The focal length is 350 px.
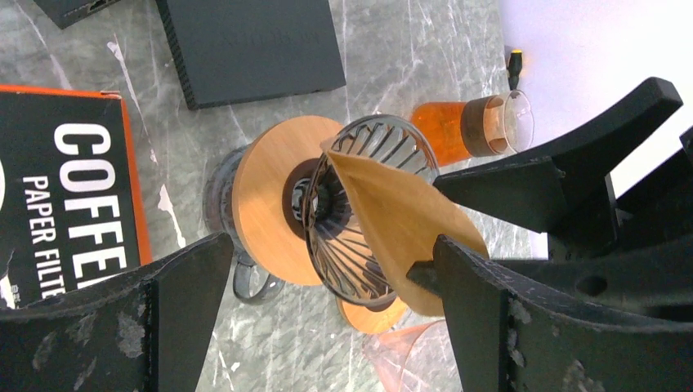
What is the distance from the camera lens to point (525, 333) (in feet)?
0.241

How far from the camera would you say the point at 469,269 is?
0.345 feet

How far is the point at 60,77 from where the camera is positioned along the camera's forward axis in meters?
0.244

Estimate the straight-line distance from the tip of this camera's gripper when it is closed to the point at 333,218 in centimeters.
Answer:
11.1

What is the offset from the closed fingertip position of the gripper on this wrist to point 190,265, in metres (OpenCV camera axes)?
(-0.042, 0.004, -0.039)

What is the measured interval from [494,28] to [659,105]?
53.4 cm

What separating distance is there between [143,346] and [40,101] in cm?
18.8

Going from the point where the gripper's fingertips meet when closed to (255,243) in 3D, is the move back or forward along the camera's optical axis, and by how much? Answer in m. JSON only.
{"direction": "forward", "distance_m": 0.074}

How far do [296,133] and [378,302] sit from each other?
0.400 feet

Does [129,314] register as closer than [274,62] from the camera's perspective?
Yes

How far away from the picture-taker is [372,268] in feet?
0.737

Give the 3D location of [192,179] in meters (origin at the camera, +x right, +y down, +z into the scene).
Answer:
(-0.131, -0.016, 0.300)

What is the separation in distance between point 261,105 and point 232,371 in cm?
25.0

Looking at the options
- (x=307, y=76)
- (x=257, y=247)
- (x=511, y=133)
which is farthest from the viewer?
(x=511, y=133)

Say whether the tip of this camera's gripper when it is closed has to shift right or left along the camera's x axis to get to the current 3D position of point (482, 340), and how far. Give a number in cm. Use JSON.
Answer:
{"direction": "right", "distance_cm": 4.4}

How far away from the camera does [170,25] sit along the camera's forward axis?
10.65 inches

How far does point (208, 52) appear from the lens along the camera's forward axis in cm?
28.3

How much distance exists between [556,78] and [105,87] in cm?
68.0

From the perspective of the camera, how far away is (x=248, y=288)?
332mm

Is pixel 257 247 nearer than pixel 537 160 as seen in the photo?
No

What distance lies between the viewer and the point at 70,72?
24.8cm

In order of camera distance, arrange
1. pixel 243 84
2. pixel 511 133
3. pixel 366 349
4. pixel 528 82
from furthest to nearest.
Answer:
pixel 528 82
pixel 366 349
pixel 511 133
pixel 243 84

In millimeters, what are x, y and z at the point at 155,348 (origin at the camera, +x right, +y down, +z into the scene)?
(-49, 39, 90)

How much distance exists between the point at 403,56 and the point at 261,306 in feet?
1.158

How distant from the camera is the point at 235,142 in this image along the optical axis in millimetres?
324

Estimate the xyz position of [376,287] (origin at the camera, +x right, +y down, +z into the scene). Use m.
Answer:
(0.018, 0.054, 0.211)

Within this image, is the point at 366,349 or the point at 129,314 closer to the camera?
the point at 129,314
